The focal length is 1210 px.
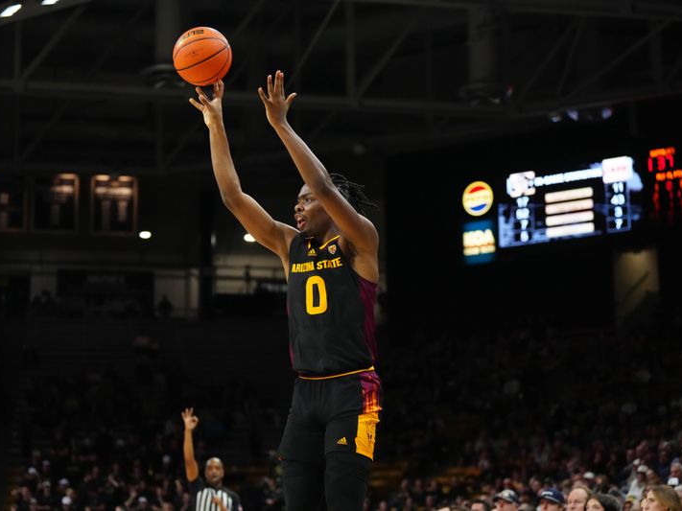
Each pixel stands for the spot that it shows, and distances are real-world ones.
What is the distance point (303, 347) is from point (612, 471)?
53.8ft

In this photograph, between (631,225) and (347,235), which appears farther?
(631,225)

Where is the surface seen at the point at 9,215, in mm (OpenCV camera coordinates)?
(-10184, -1236, 36971)

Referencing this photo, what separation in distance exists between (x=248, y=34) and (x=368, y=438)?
25.2 m

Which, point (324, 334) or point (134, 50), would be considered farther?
point (134, 50)

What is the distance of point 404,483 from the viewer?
25.4 metres

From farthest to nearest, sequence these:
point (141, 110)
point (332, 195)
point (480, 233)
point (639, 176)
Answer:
point (141, 110) > point (480, 233) > point (639, 176) > point (332, 195)

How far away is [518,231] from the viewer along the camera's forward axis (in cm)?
2655

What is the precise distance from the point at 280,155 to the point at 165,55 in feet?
29.6

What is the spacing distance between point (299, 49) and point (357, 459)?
77.4 feet

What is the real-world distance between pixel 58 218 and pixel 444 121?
14.7m

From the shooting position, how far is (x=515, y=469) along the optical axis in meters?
24.7

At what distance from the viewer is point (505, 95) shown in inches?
956

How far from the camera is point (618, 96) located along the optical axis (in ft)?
82.4

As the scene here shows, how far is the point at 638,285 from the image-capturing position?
31707mm

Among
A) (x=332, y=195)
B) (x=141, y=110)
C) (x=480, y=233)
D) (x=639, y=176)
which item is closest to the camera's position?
(x=332, y=195)

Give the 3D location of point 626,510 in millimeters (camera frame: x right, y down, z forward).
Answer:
(3537, 3158, 15006)

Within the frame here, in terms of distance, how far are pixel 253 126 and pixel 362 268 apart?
1036 inches

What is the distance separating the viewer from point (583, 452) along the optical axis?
24.1 m

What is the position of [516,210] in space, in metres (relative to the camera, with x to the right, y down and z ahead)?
(3.86, -0.99, 26.64)

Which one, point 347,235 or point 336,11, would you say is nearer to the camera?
point 347,235

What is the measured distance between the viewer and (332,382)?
607 cm

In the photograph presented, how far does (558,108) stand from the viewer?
25.5 m
